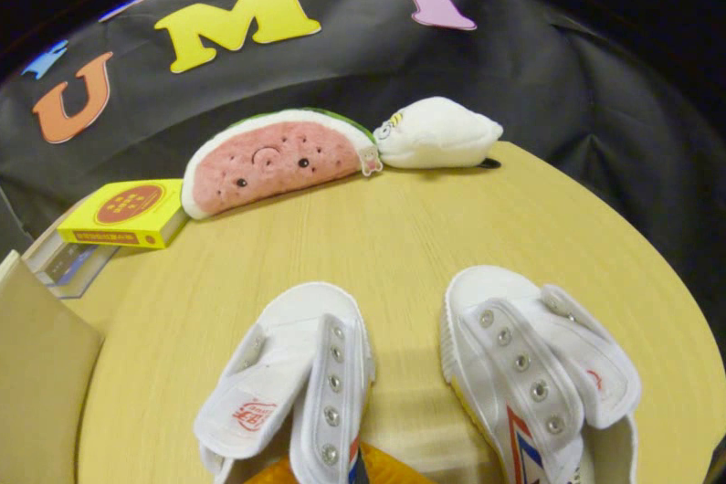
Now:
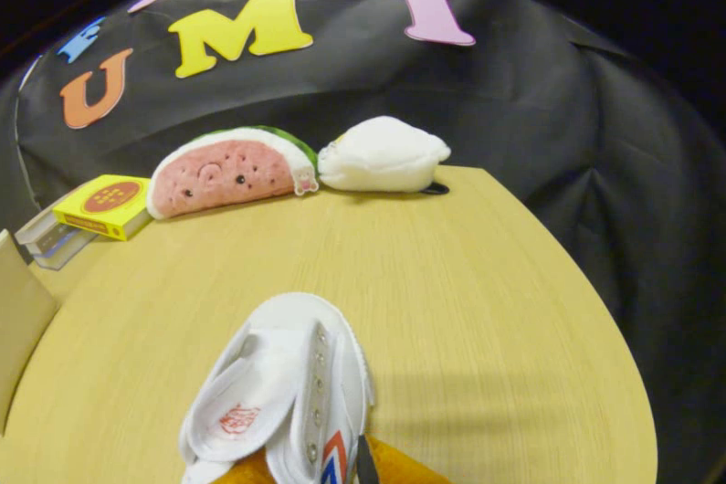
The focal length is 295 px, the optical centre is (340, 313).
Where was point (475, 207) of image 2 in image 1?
[531, 178]
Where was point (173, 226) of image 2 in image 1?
[219, 224]
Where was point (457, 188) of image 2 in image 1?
[505, 161]
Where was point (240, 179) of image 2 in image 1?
[303, 162]
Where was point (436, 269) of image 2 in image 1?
[549, 237]
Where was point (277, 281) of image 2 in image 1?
[425, 260]
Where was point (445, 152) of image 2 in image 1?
[498, 127]
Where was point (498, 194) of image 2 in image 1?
[539, 165]
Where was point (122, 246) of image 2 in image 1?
[161, 255]
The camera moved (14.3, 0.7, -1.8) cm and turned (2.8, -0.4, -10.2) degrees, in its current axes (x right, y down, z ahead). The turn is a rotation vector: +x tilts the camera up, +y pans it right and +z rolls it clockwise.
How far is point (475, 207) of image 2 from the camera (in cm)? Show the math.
Match in image 1: (531, 178)
Lens distortion: too large to triangulate
Estimated depth ≈ 35.6 cm
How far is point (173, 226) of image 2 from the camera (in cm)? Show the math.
Match in image 1: (219, 224)
Lens distortion: too large to triangulate
Estimated depth ≈ 42.6 cm
